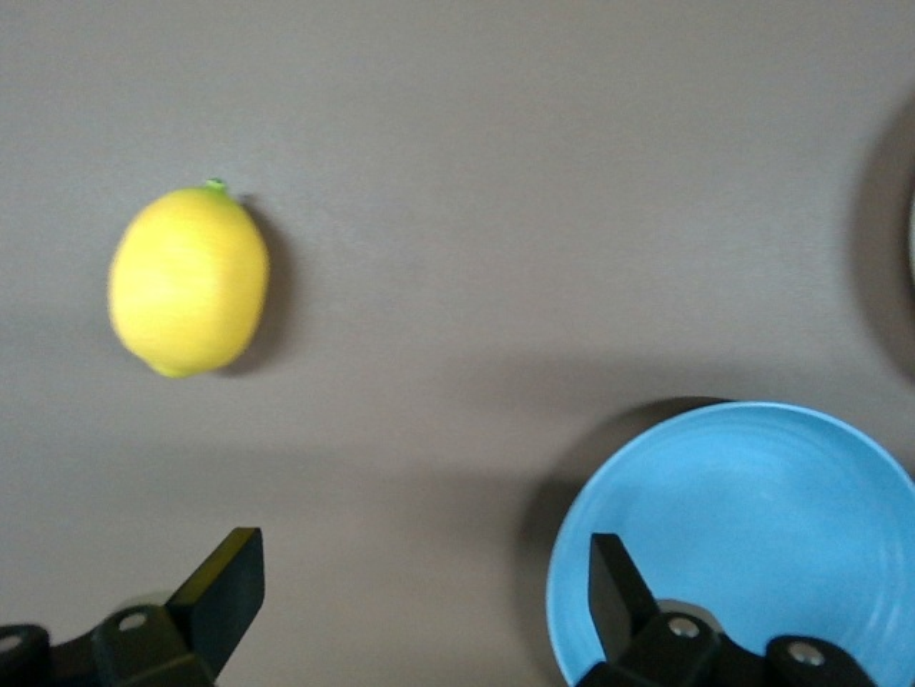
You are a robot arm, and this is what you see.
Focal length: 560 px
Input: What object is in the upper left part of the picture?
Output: A lemon
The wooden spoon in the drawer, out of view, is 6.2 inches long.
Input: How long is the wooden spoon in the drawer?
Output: The wooden spoon is 6.2 inches long.
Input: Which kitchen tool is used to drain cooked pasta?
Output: A colander
Input: For a two-finger grasp, how wide is the lemon at (x=189, y=281)?
Output: Somewhere near 6.7 cm.
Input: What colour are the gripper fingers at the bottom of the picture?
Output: The gripper fingers are black.
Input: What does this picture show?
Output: A yellow lemon and a round blue dish sit on a plain grey surface, with two black gripper fingers reaching in from the bottom edge.
